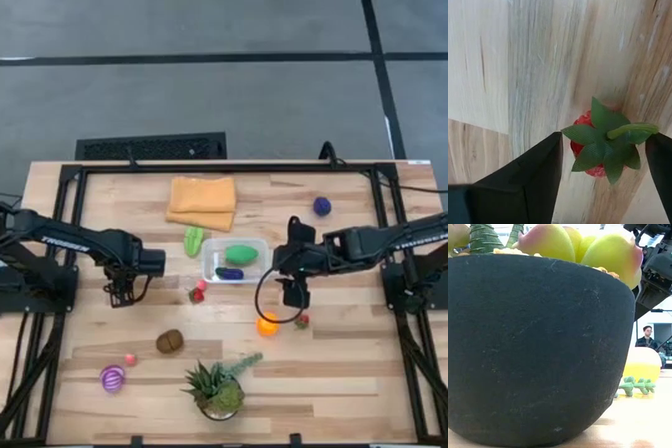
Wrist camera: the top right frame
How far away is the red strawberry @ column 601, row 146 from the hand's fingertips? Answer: About 1.1 centimeters.
